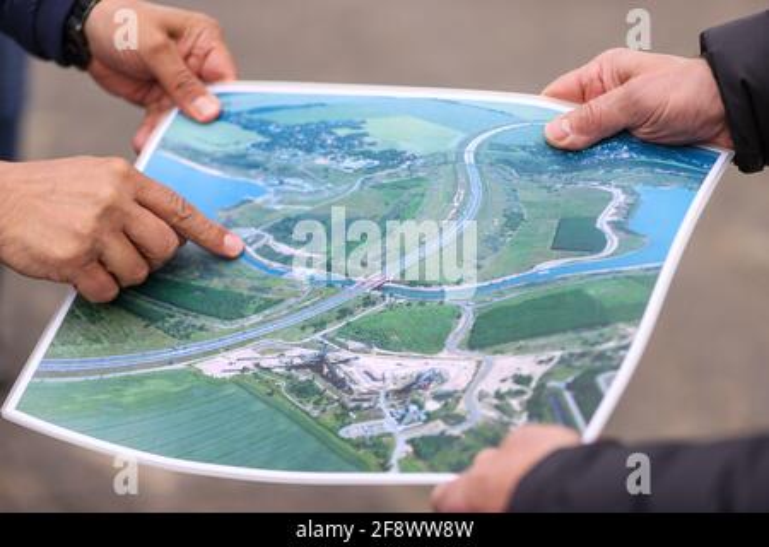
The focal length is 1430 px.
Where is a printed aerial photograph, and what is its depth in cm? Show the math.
Pixel: (364, 306)
Endpoints: (26, 388), (718, 158)
Span in pixels = sqrt((718 - 26)**2 + (388 - 158)**2) = 729 px
Real span ~ 48.0 cm
Depth = focal length * real span / span in pixels = 1430 * 48.0 / 729 = 94.2 cm
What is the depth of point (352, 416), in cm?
87.8
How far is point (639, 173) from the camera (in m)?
0.977
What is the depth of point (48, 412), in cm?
90.4
